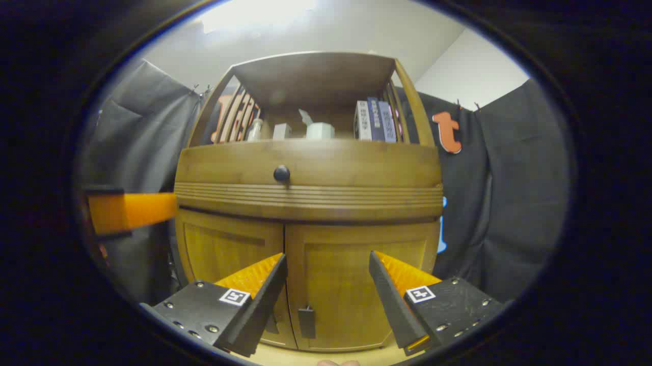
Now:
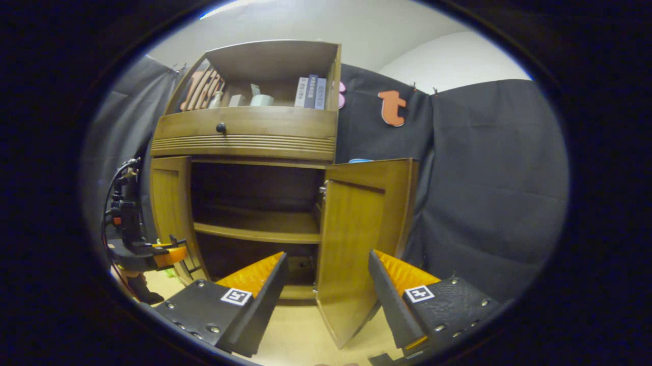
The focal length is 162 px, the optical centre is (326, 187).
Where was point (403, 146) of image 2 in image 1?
[466, 174]
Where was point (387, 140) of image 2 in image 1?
[451, 169]
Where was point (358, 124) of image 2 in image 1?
hidden
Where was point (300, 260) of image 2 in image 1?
hidden
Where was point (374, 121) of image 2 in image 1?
hidden
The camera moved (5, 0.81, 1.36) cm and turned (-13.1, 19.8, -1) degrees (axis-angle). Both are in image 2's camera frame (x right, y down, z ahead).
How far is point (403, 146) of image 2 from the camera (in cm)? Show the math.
In image 1: (466, 174)
Lens distortion: too large to triangulate
Estimated depth: about 72.7 cm
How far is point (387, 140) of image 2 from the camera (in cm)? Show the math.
In image 1: (451, 169)
Lens distortion: too large to triangulate
Estimated depth: about 72.8 cm
